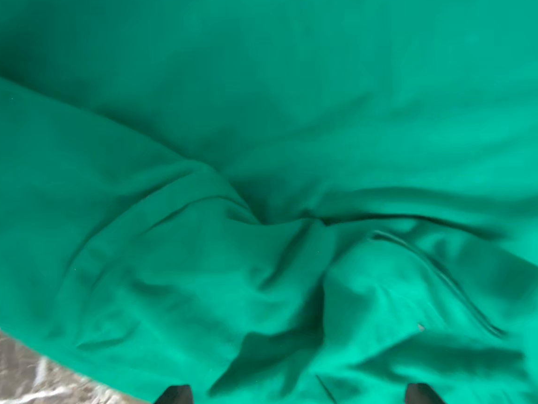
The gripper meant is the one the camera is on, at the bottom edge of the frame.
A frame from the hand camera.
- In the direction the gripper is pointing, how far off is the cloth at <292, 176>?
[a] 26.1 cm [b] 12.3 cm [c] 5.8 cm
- c
